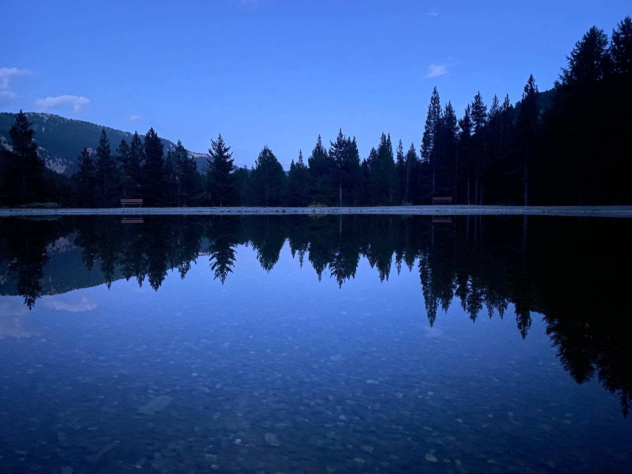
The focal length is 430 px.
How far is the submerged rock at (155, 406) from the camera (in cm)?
431.2
